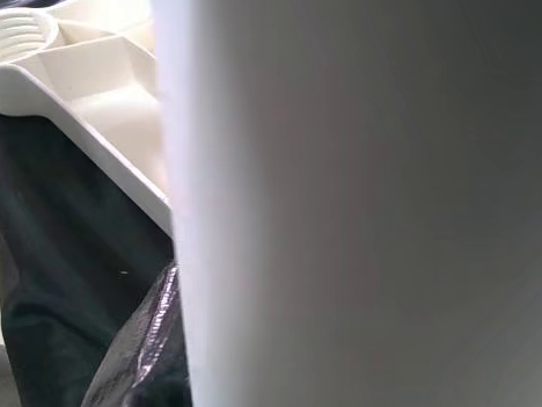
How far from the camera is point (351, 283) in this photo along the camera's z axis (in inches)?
2.10

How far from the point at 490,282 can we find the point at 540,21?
0.027 m

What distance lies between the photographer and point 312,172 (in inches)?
1.98

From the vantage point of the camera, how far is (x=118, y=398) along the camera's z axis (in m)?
0.062

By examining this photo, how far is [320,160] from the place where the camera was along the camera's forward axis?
1.95 inches

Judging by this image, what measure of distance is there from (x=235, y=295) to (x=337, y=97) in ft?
0.089

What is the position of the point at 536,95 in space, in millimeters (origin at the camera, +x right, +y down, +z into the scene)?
(26, -10, 44)

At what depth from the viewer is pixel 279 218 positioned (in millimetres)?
54

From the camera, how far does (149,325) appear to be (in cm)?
6.9

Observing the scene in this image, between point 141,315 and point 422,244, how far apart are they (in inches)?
1.77

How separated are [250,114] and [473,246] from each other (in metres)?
0.028

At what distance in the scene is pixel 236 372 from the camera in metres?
0.062

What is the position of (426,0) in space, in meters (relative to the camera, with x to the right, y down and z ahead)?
(0.015, -0.019, 0.043)

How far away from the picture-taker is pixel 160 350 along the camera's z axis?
0.066 meters

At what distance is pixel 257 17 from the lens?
4.7 cm

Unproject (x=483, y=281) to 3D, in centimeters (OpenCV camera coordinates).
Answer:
(2.3, 0.8, 5.0)
